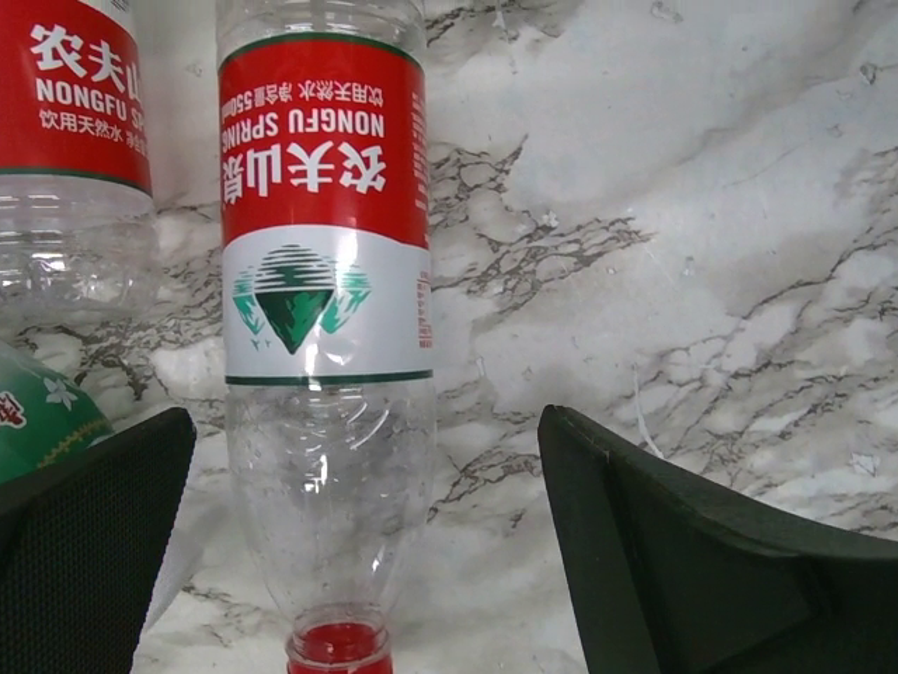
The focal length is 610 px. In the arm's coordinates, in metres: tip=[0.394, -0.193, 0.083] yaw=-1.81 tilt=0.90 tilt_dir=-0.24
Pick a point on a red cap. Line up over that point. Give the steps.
Red cap: pixel (341, 646)
Spot straight below the gripper: (368, 411)
Offset right in the image ≈ -0.008 m
Offset up in the image ≈ -0.072 m
Image right, in the arm's axes = (cos(yaw), sin(yaw)) = (cos(-1.81), sin(-1.81)) = (-0.237, -0.972)
Image up, in the arm's axes = (-sin(yaw), cos(yaw)) = (0.972, -0.237)
Move = offset right × image right + offset up × image up = -0.008 × (-0.237, -0.972) + (-0.072) × (0.972, -0.237) = (-0.068, 0.025) m
Goal = tip + move = (0.394, -0.193) + (-0.068, 0.025) = (0.326, -0.168) m
Length of the move = √((-0.068)² + 0.025²) = 0.072 m
Lined up already (within 0.02 m)? 0.072 ≥ 0.02, so no
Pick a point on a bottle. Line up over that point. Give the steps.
Bottle: pixel (329, 340)
Spot straight below the gripper: (368, 411)
Offset right in the image ≈ -0.009 m
Offset up in the image ≈ 0.019 m
Image right, in the arm's axes = (cos(yaw), sin(yaw)) = (cos(-1.81), sin(-1.81)) = (-0.237, -0.972)
Image up, in the arm's axes = (-sin(yaw), cos(yaw)) = (0.972, -0.237)
Move = offset right × image right + offset up × image up = -0.009 × (-0.237, -0.972) + 0.019 × (0.972, -0.237) = (0.021, 0.004) m
Goal = tip + move = (0.394, -0.193) + (0.021, 0.004) = (0.415, -0.189) m
Length of the move = √(0.021² + 0.004²) = 0.021 m
Lined up already (within 0.02 m)? 0.021 ≥ 0.02, so no
